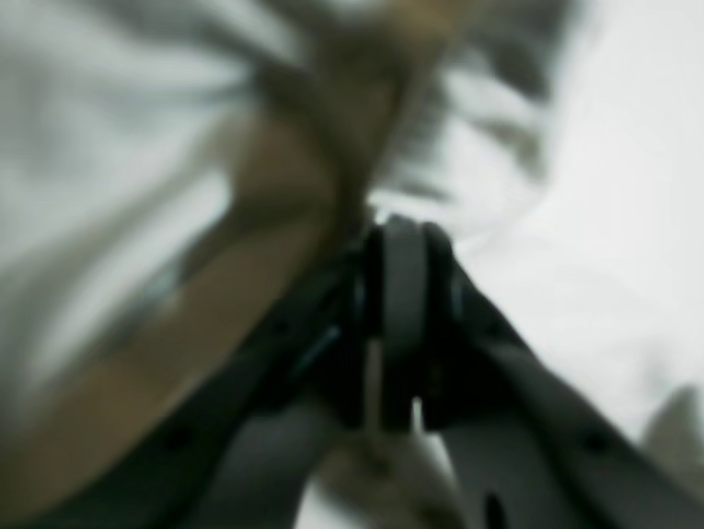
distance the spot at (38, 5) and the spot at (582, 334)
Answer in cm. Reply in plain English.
Around 25.3 cm, point to point.

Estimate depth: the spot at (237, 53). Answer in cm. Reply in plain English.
Close to 15.7 cm.

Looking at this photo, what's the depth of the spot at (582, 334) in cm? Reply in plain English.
It's 25.0 cm away.

